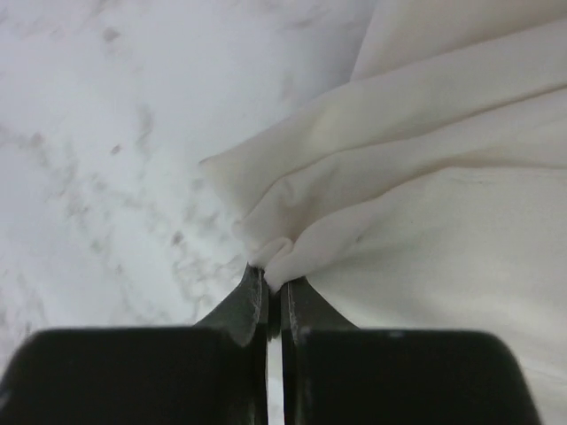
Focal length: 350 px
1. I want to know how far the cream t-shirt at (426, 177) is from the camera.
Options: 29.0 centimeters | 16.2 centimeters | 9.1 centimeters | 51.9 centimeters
16.2 centimeters
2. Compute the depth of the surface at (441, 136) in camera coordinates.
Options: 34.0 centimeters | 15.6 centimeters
15.6 centimeters
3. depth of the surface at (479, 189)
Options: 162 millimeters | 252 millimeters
162 millimeters
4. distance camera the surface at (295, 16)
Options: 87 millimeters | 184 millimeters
184 millimeters
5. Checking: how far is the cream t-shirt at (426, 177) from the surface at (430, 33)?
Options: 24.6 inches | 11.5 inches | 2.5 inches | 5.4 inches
2.5 inches
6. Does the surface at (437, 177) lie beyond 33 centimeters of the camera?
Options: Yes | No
No
